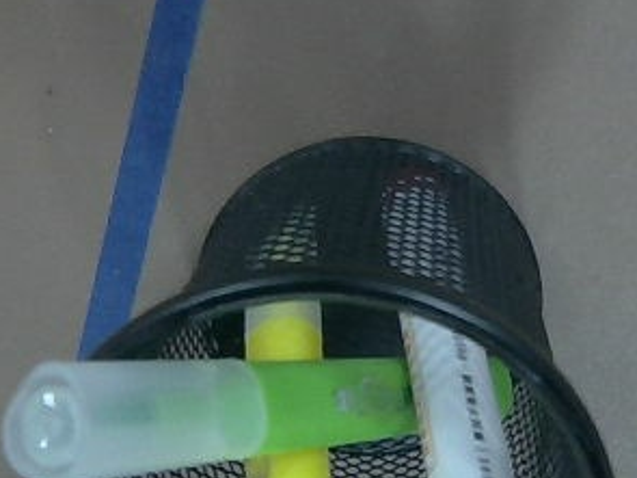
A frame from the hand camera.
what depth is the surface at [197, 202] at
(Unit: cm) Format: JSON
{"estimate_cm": 23.7}

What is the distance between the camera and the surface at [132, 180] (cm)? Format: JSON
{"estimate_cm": 23.7}

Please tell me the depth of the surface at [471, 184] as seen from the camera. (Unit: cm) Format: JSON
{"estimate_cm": 22.1}

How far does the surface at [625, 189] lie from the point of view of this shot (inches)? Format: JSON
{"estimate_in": 8.8}

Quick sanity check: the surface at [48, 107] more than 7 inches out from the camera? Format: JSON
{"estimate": true}

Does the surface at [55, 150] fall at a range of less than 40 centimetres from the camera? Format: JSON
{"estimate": true}

